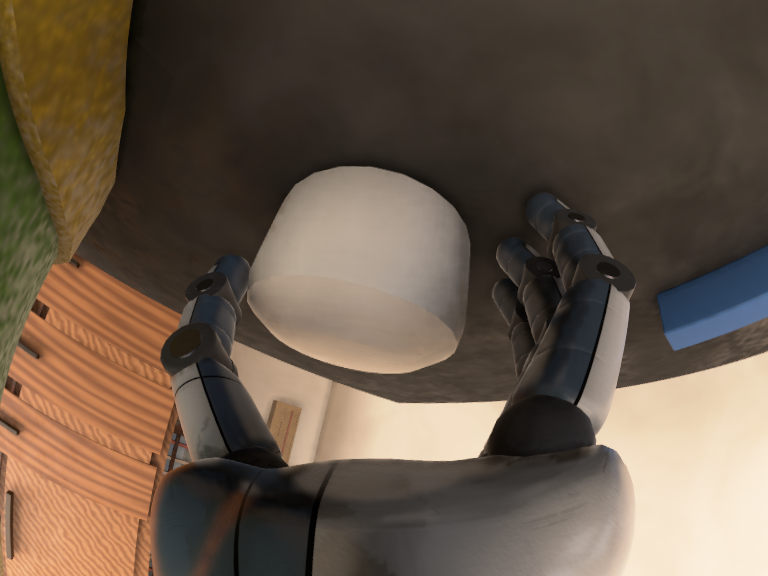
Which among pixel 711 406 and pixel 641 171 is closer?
pixel 641 171

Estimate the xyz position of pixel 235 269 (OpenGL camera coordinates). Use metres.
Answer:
(-0.065, 0.008, -0.124)

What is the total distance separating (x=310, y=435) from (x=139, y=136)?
2131 millimetres

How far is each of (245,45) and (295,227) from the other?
7.4 centimetres

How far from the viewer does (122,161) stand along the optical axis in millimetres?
139

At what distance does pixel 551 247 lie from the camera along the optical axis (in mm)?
100

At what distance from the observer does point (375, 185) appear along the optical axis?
116 millimetres

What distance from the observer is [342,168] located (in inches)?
4.82

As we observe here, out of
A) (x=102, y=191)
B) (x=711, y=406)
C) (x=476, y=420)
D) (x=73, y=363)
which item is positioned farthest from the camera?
(x=476, y=420)

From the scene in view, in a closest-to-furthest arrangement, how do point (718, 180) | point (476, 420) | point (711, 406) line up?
point (718, 180)
point (711, 406)
point (476, 420)

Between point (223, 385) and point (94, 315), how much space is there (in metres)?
1.18

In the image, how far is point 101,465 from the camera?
61.3 centimetres

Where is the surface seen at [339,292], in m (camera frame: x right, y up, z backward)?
(-0.014, -0.001, -0.100)

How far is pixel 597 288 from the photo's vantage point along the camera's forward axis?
0.199ft

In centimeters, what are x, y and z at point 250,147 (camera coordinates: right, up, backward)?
(-6.2, 6.6, -12.6)

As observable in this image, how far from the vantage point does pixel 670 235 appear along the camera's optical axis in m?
0.11

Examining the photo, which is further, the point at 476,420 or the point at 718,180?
the point at 476,420

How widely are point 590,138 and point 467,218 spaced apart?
0.228 ft

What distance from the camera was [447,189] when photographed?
0.426 feet

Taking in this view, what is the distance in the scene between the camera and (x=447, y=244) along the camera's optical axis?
0.12 meters

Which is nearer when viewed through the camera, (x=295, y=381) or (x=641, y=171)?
(x=641, y=171)

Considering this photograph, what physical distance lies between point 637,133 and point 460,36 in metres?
0.07

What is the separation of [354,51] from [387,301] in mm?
86
